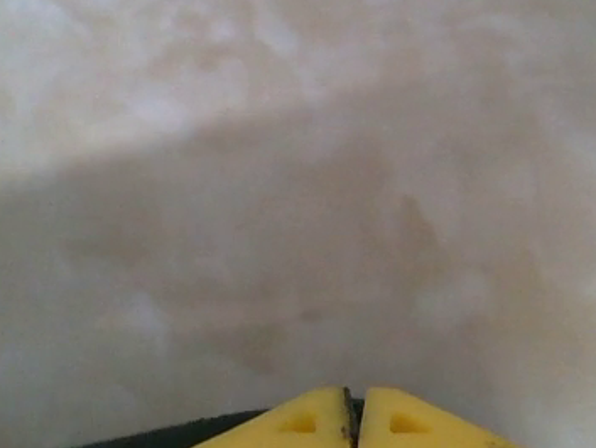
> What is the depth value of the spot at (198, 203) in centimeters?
approx. 17.6 cm
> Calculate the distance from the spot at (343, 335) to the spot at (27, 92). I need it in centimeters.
approx. 11.1 cm
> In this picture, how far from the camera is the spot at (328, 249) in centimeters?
approx. 16.5 cm
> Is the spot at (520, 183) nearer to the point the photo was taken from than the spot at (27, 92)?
yes
